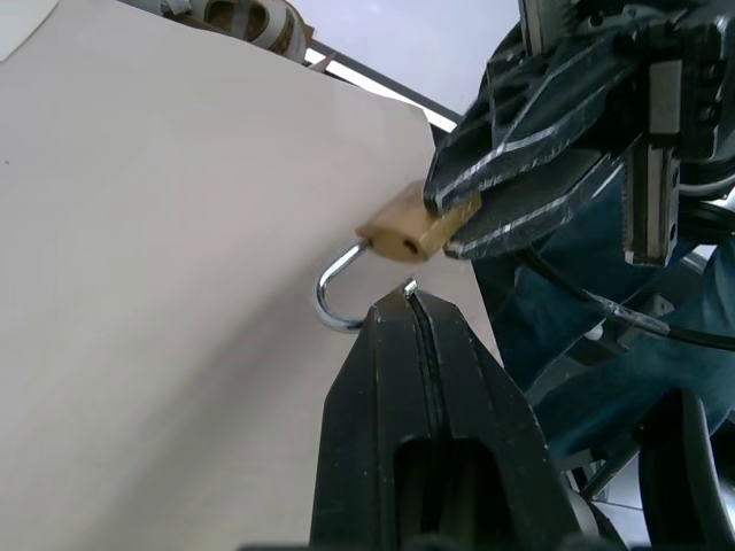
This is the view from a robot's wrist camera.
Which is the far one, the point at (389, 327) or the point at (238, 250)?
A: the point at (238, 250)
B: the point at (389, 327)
A
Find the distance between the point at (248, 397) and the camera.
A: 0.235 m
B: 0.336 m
A
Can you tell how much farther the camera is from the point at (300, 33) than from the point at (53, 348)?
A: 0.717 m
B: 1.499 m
A
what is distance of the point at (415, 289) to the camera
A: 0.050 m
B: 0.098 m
B
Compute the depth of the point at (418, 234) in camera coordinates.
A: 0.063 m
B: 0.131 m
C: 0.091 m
C
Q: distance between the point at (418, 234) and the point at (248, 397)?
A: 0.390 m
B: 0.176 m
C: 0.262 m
B
